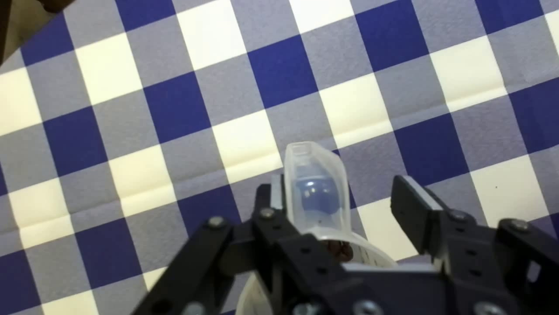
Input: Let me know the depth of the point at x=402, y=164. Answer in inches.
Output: roughly 8.9 inches
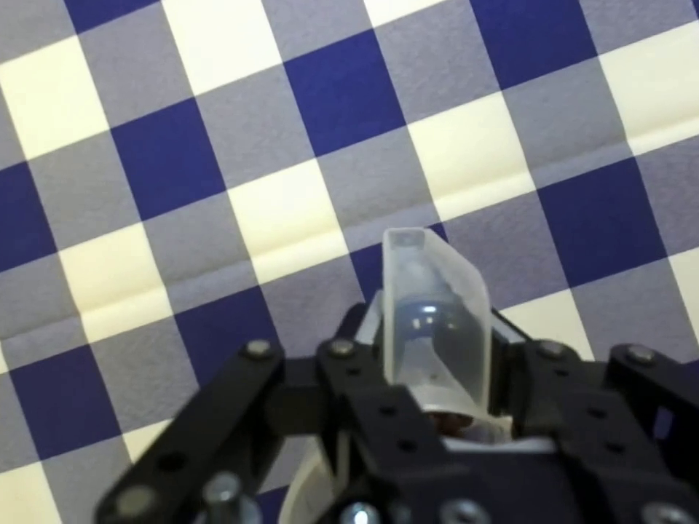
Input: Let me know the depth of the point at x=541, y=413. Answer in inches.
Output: roughly 4.5 inches
